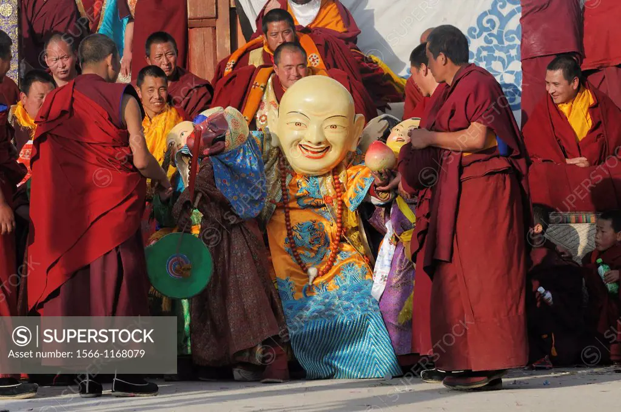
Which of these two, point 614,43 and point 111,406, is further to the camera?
point 614,43

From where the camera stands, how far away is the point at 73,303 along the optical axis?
10.1 m

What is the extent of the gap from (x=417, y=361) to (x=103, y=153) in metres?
2.43

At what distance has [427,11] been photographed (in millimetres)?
18172

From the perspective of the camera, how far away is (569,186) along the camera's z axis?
46.9 ft

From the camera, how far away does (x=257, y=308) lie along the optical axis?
1127 centimetres

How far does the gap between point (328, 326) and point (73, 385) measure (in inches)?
59.4

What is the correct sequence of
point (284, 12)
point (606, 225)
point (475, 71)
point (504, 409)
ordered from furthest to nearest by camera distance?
point (284, 12) > point (606, 225) > point (475, 71) > point (504, 409)

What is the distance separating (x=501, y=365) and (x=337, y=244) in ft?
8.63

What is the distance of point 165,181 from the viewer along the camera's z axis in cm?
1076

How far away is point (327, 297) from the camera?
11758mm

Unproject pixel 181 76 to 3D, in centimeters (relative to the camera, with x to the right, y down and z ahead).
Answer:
(-105, -105, 1590)

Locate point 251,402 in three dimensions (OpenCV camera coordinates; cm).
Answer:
(-28, 93, 934)

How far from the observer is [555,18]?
659 inches

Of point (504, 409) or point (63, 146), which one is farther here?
point (63, 146)

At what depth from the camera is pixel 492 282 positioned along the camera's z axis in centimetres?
983

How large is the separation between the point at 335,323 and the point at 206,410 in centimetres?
267

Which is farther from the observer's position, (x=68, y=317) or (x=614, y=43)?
(x=614, y=43)

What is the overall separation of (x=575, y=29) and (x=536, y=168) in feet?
8.45

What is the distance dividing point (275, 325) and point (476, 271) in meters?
1.78

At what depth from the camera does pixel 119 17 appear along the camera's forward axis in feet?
60.1

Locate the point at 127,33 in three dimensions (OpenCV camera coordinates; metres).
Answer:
(-1.68, -1.59, 18.08)

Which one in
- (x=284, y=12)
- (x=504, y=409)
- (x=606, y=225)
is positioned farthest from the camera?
(x=284, y=12)
